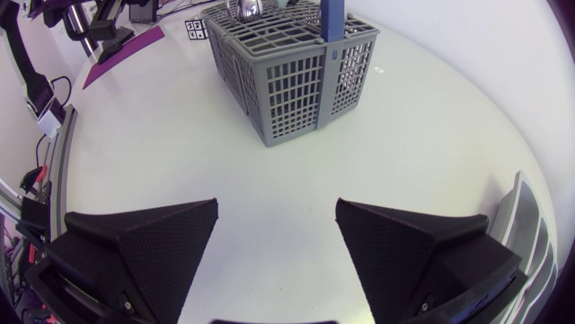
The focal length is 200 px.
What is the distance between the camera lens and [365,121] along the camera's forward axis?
255 millimetres

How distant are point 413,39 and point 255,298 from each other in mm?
680

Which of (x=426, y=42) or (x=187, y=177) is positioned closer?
(x=187, y=177)

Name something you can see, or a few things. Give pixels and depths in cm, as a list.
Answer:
- basket [287,62]: 15.3 cm

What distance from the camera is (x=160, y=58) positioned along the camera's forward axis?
421 mm

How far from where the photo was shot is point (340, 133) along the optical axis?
0.245 metres

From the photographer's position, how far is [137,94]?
33.3cm

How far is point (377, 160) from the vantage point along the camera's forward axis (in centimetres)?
22.0

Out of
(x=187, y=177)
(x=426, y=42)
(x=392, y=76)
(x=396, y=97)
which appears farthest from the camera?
(x=426, y=42)

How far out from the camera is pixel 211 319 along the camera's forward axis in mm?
133

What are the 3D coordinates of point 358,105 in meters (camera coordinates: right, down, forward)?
(0.113, -0.066, 0.273)

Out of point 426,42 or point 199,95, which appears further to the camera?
point 426,42

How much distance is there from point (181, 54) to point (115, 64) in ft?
1.032

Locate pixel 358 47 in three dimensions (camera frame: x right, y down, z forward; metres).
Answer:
(0.081, -0.106, 0.177)

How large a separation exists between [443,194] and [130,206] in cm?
38.6

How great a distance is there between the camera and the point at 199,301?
142mm

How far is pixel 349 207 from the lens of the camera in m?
0.087

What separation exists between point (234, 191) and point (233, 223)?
0.035m
